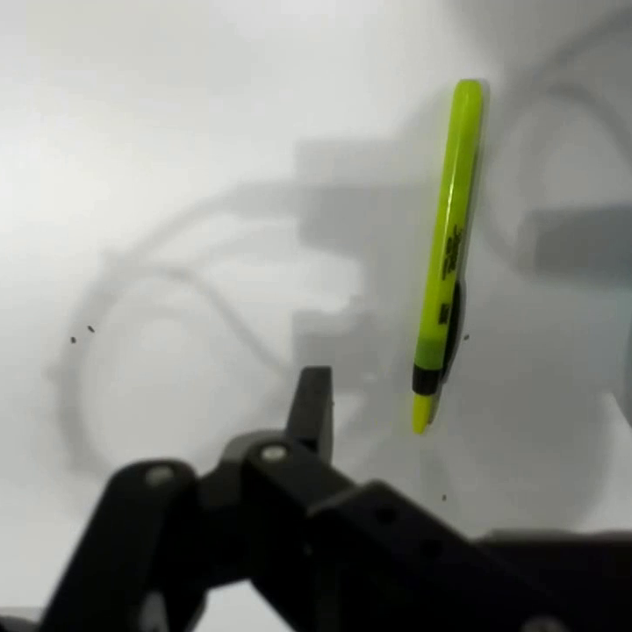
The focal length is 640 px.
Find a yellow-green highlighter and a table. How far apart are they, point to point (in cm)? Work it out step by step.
Yellow-green highlighter: at (448, 227), depth: about 26.4 cm
Table: at (104, 176), depth: about 26.7 cm
Difference across the image: about 14.4 cm
Depth difference = 26.7 - 26.4 = 0.3 cm
Straight-line distance = sqrt(difference across the image^2 + depth difference^2) = sqrt(14.4^2 + 0.3^2) = 14.4 cm
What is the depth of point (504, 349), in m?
0.29
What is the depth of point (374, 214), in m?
0.27
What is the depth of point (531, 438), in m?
0.31
